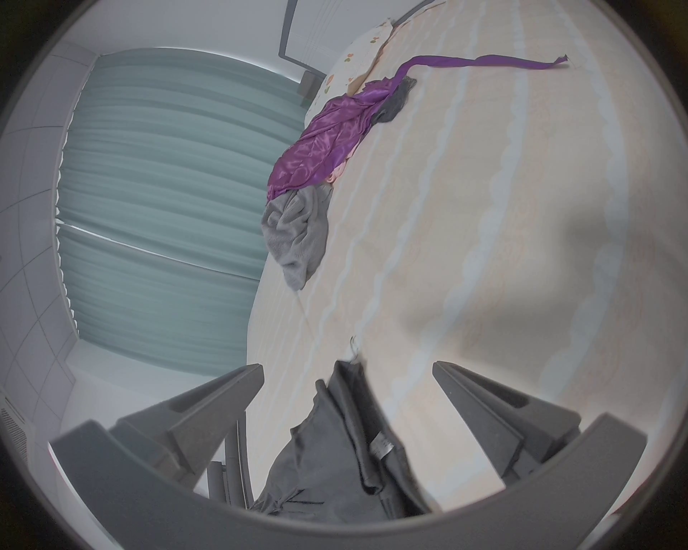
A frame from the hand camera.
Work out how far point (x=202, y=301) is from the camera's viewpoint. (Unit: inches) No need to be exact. 61 in
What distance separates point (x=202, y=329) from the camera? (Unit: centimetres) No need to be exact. 167 cm
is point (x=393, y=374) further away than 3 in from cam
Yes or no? yes
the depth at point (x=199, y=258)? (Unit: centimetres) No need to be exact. 136 cm
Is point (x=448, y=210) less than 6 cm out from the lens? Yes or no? no
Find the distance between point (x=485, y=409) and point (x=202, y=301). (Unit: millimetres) 2080 mm
